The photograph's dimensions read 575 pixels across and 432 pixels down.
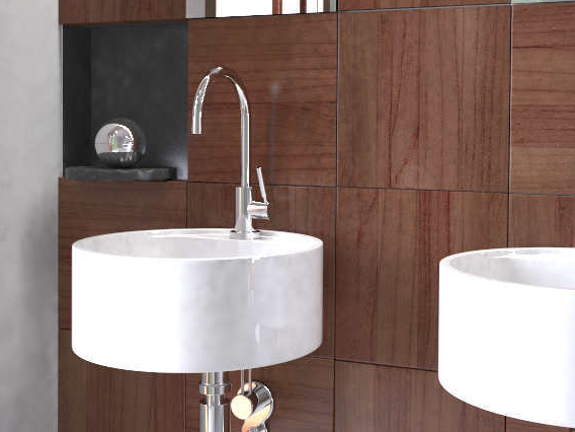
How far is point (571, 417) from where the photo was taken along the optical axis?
1085 mm

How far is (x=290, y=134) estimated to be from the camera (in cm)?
167

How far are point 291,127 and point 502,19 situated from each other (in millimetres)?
435

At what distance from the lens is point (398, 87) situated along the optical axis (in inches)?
61.9

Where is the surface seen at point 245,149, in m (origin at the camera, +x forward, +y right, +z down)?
(1.65, -0.08, -0.12)

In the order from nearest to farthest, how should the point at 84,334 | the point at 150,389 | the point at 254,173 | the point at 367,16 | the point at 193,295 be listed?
1. the point at 193,295
2. the point at 84,334
3. the point at 367,16
4. the point at 254,173
5. the point at 150,389

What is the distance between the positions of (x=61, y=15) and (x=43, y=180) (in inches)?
13.5

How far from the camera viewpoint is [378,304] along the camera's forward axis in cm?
162

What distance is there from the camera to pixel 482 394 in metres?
1.16

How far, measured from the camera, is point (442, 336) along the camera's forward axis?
1.26 metres

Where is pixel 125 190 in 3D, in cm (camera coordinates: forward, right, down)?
(184, -33, -5)

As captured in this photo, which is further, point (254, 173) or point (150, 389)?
point (150, 389)

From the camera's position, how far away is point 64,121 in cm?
191

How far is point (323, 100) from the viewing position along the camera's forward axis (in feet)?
5.36

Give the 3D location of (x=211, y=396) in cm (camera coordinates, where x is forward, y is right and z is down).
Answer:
(158, -13, 31)

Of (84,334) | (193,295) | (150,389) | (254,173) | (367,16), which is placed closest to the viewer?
(193,295)

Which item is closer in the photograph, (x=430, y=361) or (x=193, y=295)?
(x=193, y=295)

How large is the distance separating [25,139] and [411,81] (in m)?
0.79

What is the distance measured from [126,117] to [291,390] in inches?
27.4

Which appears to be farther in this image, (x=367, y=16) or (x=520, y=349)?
(x=367, y=16)

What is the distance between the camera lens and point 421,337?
1.59 m

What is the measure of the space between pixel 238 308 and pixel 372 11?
0.60 metres

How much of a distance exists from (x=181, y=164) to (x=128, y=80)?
22 cm
